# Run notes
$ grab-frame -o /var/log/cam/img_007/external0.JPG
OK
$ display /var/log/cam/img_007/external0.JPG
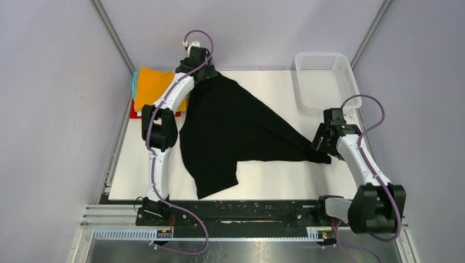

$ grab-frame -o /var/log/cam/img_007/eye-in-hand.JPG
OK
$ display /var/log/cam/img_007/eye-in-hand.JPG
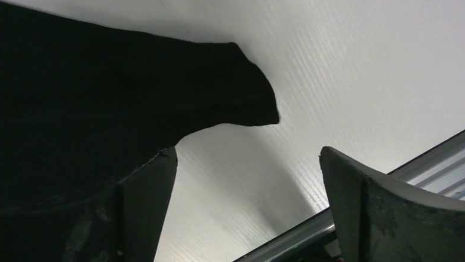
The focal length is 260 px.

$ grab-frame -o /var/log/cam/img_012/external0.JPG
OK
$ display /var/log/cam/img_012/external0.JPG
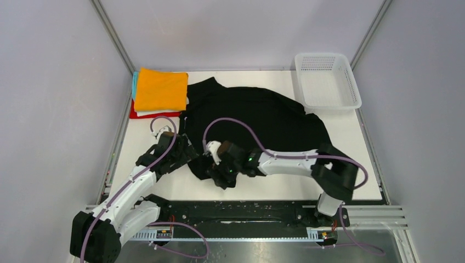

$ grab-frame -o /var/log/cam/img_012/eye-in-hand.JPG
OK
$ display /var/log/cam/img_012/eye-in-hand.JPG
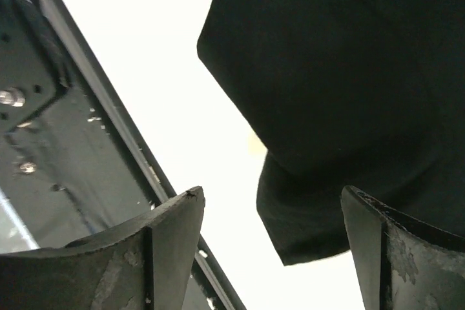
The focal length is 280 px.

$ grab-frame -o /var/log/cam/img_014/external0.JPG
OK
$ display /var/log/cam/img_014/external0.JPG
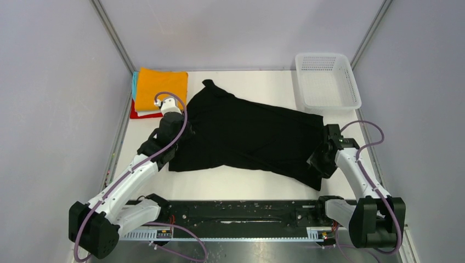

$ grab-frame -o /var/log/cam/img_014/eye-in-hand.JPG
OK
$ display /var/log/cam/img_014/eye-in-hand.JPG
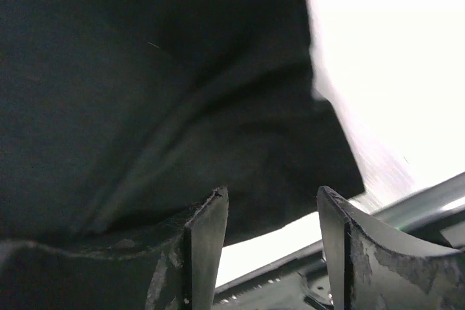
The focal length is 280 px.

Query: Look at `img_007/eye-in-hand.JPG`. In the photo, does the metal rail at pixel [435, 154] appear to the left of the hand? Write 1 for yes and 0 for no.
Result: 0
